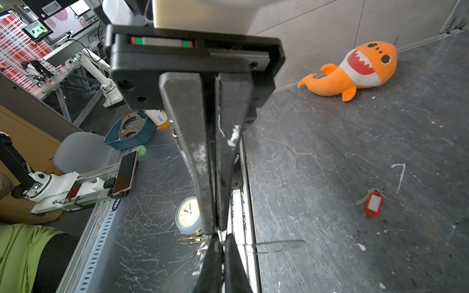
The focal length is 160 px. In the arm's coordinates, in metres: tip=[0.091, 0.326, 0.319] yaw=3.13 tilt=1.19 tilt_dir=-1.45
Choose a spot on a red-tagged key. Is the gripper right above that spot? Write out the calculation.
Red-tagged key: pixel (374, 203)
Spot straight below the gripper: (222, 240)
Gap right in the image ~ 0.219 m
Gap up in the image ~ 0.106 m
Image right, in the arm's axes = (cos(yaw), sin(yaw)) = (cos(3.13), sin(3.13)) = (-1.000, 0.012)
Image up, in the arm's axes = (-sin(yaw), cos(yaw)) = (-0.012, -1.000)
Move = gap right * image right + gap up * image up = 0.219 * (-1.000, 0.012) + 0.106 * (-0.012, -1.000) = (-0.220, -0.103) m
Target = tip + move = (0.091, 0.326) + (-0.220, -0.103) = (-0.129, 0.223) m
Length of the move = sqrt((-0.220)**2 + (-0.103)**2) = 0.243 m
Lined up (within 0.02 m)? 0.243 >= 0.02, so no
